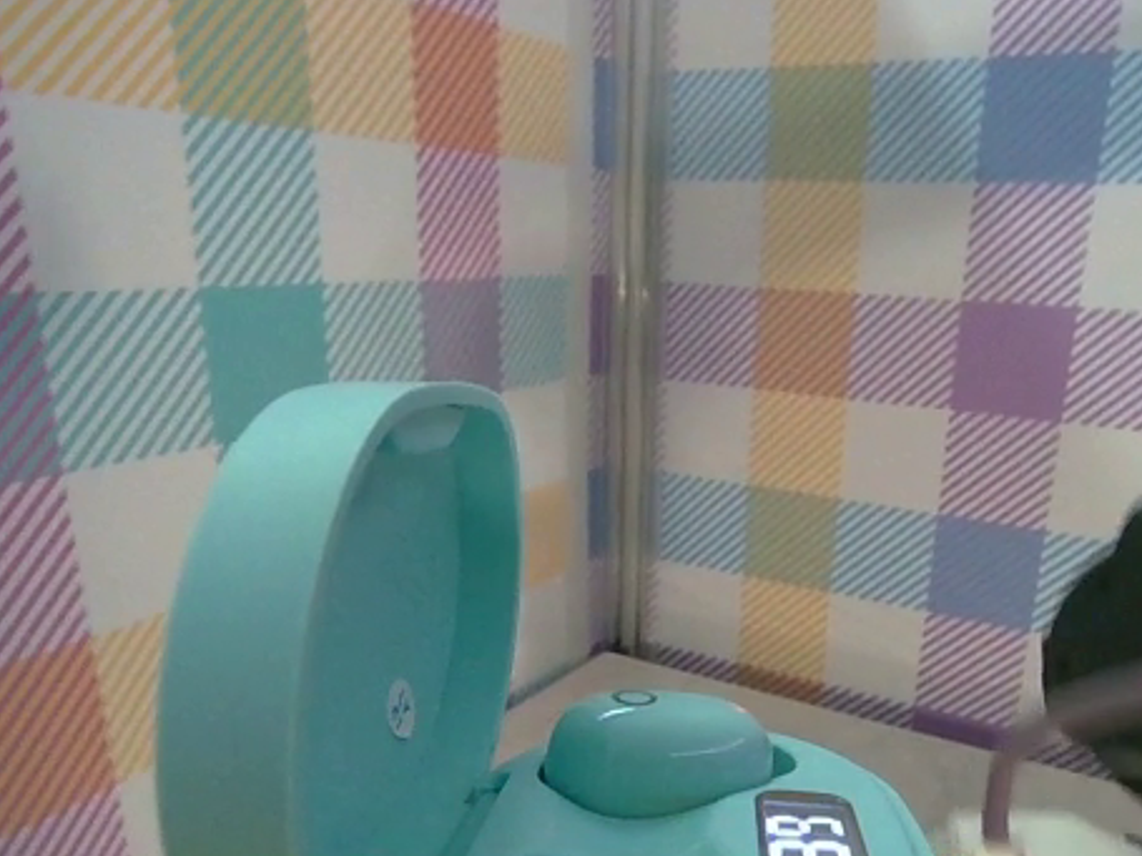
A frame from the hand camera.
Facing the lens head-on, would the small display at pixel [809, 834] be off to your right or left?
left
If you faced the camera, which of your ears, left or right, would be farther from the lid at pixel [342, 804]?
left
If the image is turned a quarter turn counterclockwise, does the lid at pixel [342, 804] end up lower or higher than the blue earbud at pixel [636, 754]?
lower
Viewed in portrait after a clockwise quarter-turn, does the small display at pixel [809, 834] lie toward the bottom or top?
bottom
